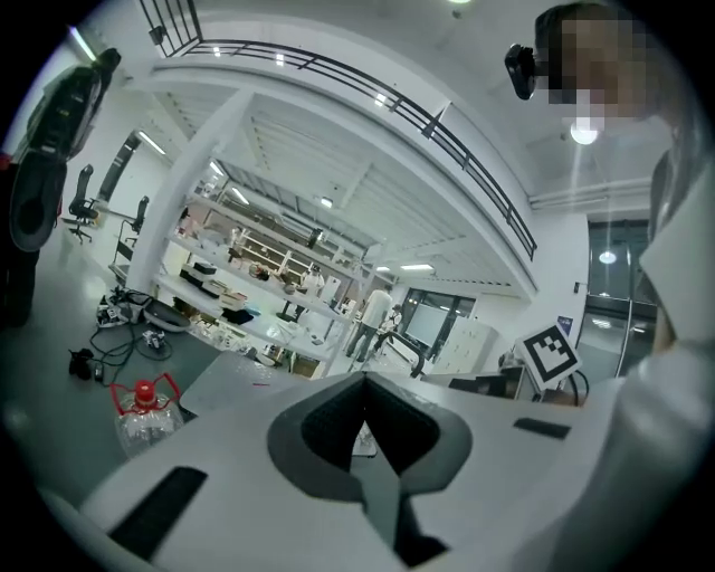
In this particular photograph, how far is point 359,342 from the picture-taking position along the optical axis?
3580mm

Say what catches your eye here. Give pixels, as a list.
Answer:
- jug [146,412]

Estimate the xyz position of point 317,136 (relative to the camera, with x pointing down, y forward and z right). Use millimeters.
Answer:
(-2002, 1736, -574)

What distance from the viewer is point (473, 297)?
154.08 inches

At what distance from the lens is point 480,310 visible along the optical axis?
3572 millimetres

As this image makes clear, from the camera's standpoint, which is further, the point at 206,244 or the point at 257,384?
the point at 206,244

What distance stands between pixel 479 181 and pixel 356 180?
1.885 meters

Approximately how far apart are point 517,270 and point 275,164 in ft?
15.927

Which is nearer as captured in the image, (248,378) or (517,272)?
(248,378)

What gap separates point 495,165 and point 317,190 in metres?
3.384

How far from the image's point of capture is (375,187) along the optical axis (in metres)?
2.375

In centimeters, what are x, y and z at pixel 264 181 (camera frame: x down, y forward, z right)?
(-106.6, 137.1, -96.3)

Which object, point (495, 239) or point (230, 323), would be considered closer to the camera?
point (230, 323)

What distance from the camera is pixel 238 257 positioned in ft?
4.375

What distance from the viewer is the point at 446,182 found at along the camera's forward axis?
1.612 metres

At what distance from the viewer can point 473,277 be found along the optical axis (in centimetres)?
373.2

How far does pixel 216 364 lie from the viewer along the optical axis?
83.1 centimetres

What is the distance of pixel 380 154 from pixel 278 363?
7.983 ft
